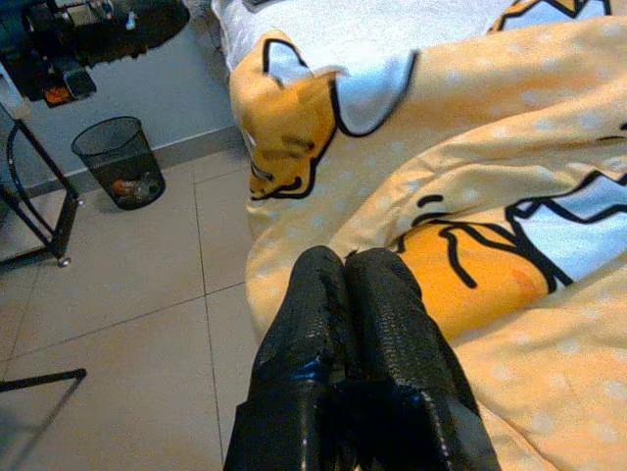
**Question:** What distance is point (524, 131) from the camera at, in cm?
**Answer:** ~26.1 cm.

**Question:** What's the depth of point (88, 400) in this frame, in cm?
**Answer:** ~90.5 cm.

**Question:** Let me know the depth of point (545, 217). Answer in cm.
**Answer:** ~25.4 cm.

**Question:** I'd like the distance from the camera to point (376, 321). Answer in cm.
**Answer:** ~6.8 cm.

**Question:** Tell me which of point (531, 222) and point (361, 172) sits nearer to the lens.
**Answer:** Point (531, 222).

